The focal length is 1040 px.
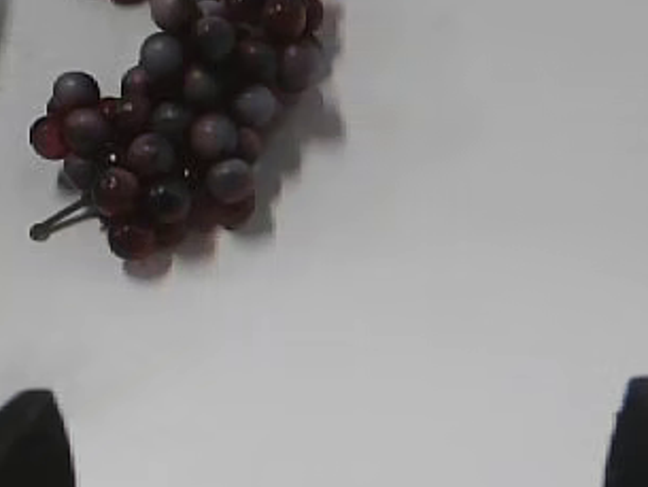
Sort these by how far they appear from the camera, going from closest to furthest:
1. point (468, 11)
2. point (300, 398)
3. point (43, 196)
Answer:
point (300, 398)
point (43, 196)
point (468, 11)

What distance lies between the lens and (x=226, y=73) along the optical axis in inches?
16.21

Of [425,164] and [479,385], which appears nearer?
[479,385]

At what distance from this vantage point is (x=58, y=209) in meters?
0.430

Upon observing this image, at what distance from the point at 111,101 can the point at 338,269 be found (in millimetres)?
112

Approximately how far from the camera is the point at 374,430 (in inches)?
14.62

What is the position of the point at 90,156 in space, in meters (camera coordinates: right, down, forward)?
(-0.090, -0.034, 0.408)

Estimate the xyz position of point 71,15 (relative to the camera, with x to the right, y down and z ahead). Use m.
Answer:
(-0.120, -0.108, 0.501)

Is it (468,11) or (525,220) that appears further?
(468,11)

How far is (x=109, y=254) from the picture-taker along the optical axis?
0.416 meters

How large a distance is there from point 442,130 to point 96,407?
0.632 feet

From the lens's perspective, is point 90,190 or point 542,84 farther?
point 542,84

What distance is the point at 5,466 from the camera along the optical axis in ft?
0.321

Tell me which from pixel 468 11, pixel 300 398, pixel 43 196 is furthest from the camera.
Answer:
pixel 468 11

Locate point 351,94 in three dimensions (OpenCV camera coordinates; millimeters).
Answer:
(13, -68, 474)

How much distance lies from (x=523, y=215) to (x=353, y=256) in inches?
2.95

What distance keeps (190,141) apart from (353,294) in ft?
0.285

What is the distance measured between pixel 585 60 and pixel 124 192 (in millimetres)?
232

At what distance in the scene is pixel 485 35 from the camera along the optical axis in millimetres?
499

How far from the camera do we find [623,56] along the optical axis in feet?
1.615

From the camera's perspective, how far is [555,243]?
42.4 cm

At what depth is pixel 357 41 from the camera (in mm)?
496

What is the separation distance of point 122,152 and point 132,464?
0.122 metres
